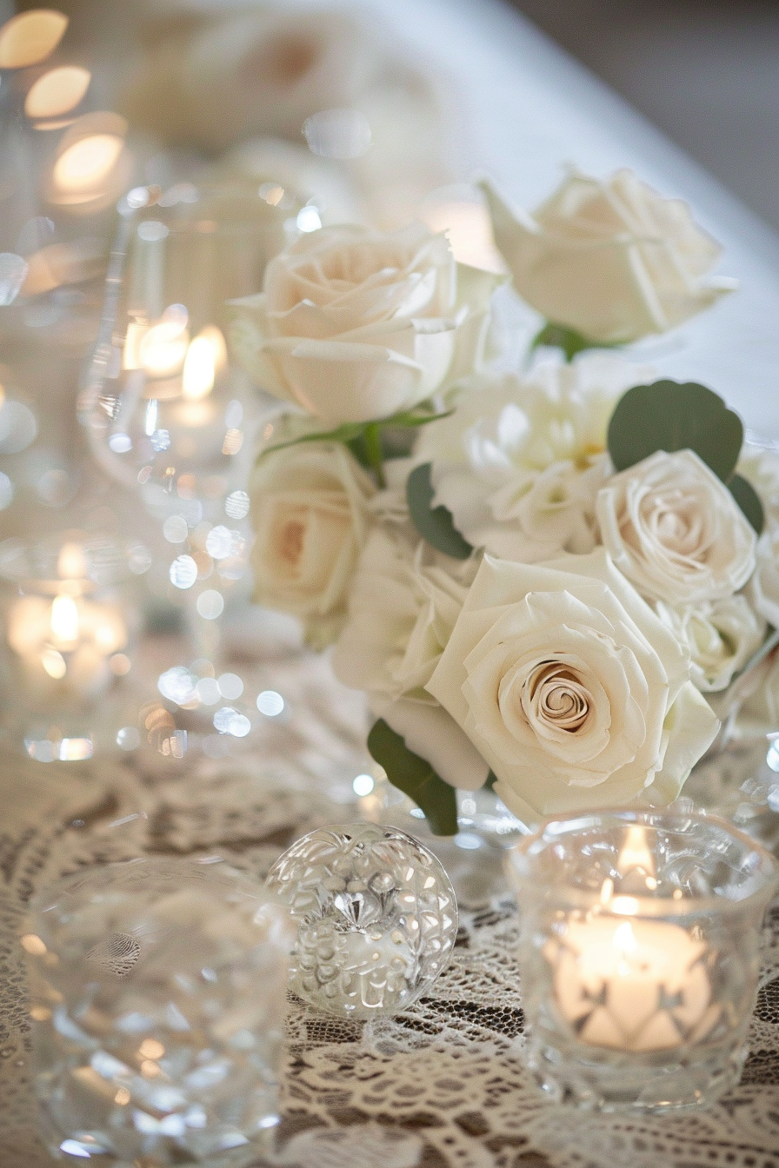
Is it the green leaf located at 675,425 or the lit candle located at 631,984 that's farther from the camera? green leaf
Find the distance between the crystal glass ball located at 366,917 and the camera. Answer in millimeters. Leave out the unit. 477
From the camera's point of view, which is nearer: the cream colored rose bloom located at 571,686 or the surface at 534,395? cream colored rose bloom located at 571,686
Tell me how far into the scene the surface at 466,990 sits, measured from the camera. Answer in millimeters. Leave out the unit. 503
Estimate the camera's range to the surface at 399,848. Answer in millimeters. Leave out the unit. 492
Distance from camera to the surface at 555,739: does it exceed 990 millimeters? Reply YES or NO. NO
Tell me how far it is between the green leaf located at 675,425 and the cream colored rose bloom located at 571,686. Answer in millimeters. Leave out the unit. 104
